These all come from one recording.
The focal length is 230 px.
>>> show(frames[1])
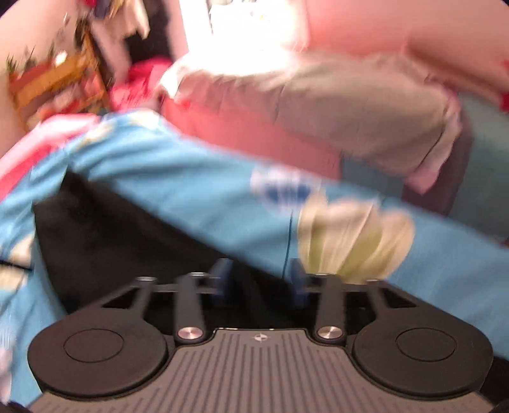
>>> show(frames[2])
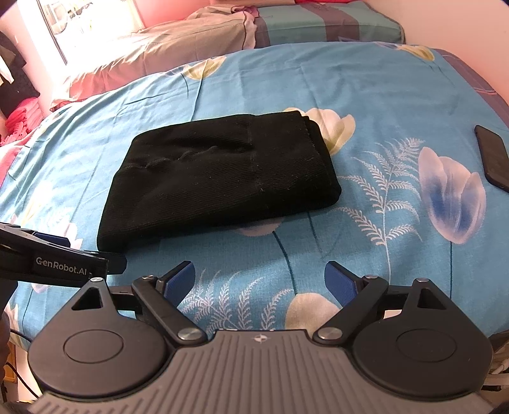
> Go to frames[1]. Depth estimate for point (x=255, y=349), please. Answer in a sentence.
Point (x=255, y=349) appears at a camera distance of 5.2 centimeters.
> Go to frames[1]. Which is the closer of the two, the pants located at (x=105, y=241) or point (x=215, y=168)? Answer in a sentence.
Of point (x=215, y=168) and the pants located at (x=105, y=241), the one nearer the lens is the pants located at (x=105, y=241).
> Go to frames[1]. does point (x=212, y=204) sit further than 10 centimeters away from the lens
yes
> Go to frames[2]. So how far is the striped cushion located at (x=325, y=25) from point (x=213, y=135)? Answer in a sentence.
The striped cushion located at (x=325, y=25) and point (x=213, y=135) sit about 83.9 centimeters from each other.
